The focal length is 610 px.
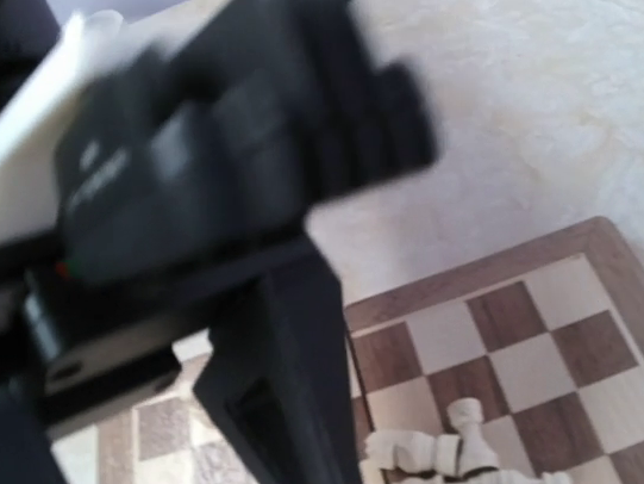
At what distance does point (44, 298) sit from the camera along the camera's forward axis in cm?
11.0

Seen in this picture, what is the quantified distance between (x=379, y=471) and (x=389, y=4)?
414mm

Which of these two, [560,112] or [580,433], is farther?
[560,112]

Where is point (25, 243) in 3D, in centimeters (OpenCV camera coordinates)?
(-5.8, 0.1, 11.2)

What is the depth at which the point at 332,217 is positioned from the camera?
1.256ft

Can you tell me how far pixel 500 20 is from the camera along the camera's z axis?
459 mm

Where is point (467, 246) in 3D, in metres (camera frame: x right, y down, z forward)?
(0.082, 0.002, 0.338)

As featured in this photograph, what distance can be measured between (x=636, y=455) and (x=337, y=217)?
222mm

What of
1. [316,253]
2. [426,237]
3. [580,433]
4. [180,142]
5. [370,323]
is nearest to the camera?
[180,142]

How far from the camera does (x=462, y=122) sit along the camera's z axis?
15.78 inches

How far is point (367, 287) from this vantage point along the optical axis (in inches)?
13.46

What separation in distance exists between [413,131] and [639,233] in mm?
291

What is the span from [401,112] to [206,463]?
250mm

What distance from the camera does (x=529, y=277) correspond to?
28.6 centimetres

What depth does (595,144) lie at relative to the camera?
0.354 meters

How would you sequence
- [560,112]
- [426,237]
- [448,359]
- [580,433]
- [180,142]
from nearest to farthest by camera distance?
[180,142] → [580,433] → [448,359] → [426,237] → [560,112]

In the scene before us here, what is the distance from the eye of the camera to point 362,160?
0.061 meters

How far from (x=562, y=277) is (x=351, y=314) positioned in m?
0.104

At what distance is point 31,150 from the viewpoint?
80 mm

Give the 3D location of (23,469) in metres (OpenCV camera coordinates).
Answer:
(-0.052, 0.040, 0.096)

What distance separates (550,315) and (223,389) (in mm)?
169

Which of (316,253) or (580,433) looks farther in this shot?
(580,433)
